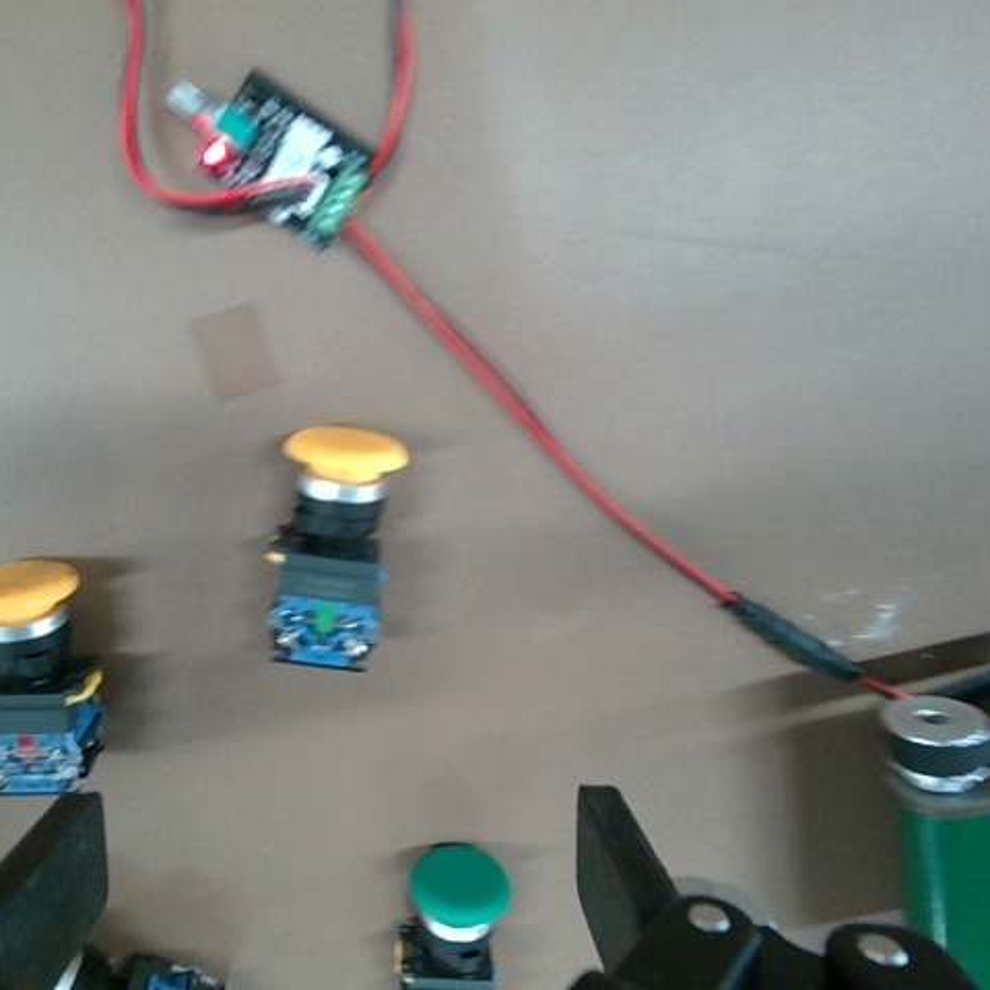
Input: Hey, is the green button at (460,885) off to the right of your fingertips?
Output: Yes
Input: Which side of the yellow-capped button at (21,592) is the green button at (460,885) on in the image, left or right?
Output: Right
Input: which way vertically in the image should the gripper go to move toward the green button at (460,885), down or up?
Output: Down
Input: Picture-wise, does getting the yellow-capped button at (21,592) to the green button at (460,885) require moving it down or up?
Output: Down
